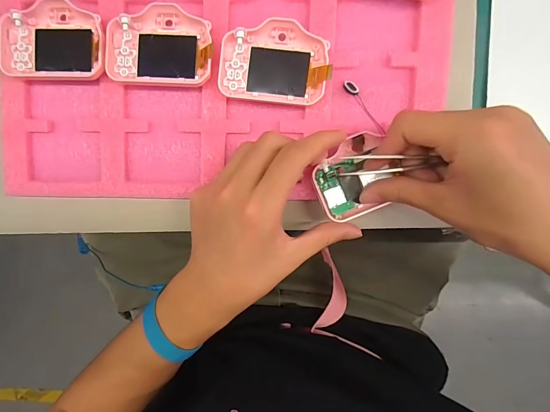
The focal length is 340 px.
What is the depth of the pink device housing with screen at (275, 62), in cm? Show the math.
Endpoints: (218, 68), (332, 68)
Real size ≈ 9.1 cm
Size in the image = 332 - 218 = 114 px
Distance from the camera = focal length × real size / size in the image = 340 × 9.1 / 114 = 27.1 cm
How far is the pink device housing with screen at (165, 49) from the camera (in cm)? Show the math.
Endpoints: (105, 44), (212, 44)
Real size ≈ 8.7 cm
Size in the image = 212 - 105 = 107 px
Distance from the camera = focal length × real size / size in the image = 340 × 8.7 / 107 = 27.6 cm
